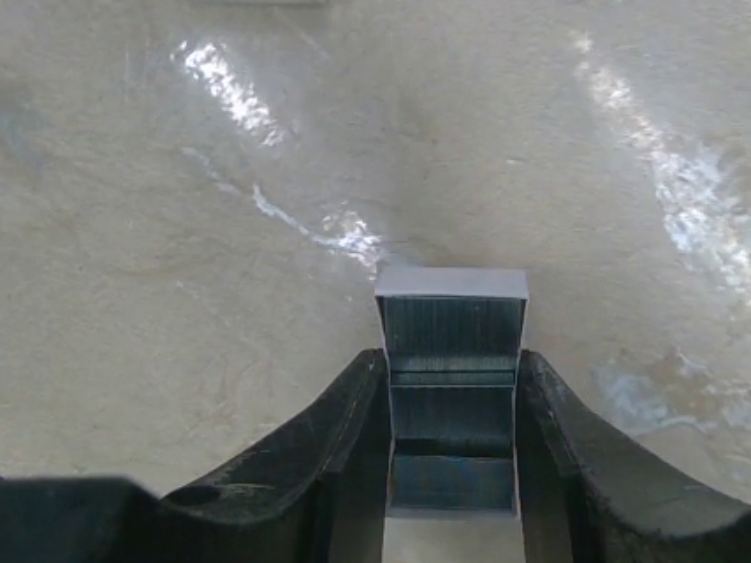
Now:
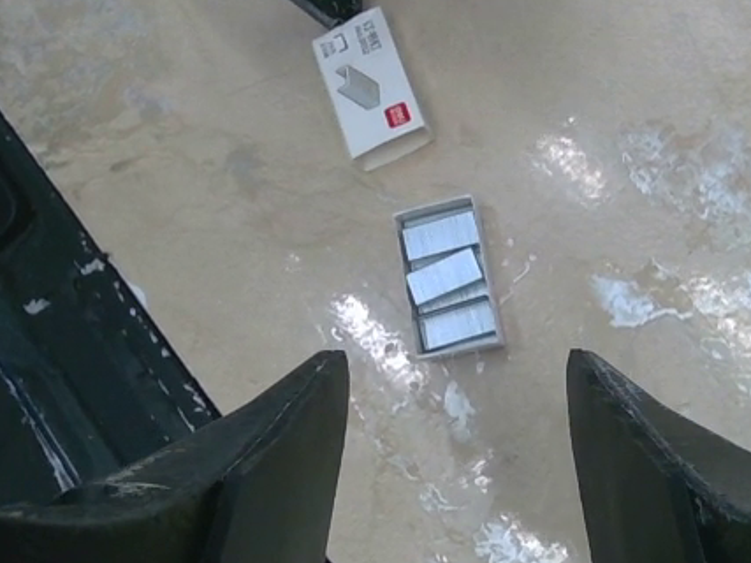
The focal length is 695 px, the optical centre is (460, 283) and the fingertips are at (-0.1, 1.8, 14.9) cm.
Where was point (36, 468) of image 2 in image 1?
out of view
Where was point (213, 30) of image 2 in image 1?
out of view
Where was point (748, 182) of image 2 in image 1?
out of view
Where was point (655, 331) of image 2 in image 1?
[664, 442]
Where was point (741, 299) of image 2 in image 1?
out of view
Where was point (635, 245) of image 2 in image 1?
[656, 326]
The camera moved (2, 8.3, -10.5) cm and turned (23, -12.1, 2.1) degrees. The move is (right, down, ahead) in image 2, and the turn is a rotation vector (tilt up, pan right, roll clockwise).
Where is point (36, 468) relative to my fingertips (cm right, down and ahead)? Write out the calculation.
Same point in image 1: out of view, so can't triangulate
Depth by eye ≈ 27.6 cm
Right of the camera ≈ -17.1 cm
Down from the camera ≈ 7.5 cm
From the fingertips = (right, down, depth) − fingertips = (-17.1, 7.5, 27.6) − (-0.1, 1.8, 14.9) = (-17.0, 5.7, 12.7) cm
Between the fingers? no
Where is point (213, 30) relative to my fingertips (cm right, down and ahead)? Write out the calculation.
Same point in image 1: out of view, so can't triangulate
Depth by eye ≈ 29.8 cm
Right of the camera = (x − centre x) × depth ÷ focal length = (213 − 460) × 29.8 ÷ 695 = -10.6 cm
Down from the camera = (y − centre y) × depth ÷ focal length = (30 − 283) × 29.8 ÷ 695 = -10.8 cm
From the fingertips = (right, down, depth) − fingertips = (-10.6, -10.8, 29.8) − (-0.1, 1.8, 14.9) = (-10.5, -12.6, 14.9) cm
Between the fingers? no
